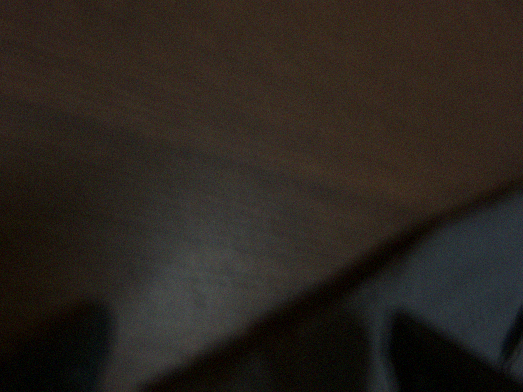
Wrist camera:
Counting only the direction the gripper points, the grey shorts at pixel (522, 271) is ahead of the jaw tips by 6 cm.
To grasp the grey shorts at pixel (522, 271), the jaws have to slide right.
